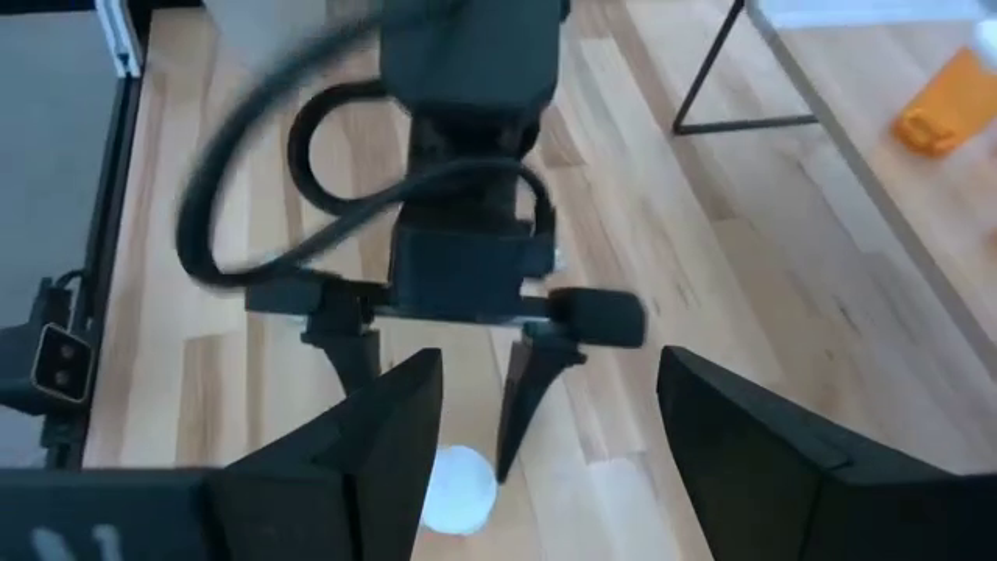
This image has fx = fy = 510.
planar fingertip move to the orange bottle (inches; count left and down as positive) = -9.9, -1.8
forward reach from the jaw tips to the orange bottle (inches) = 8.5
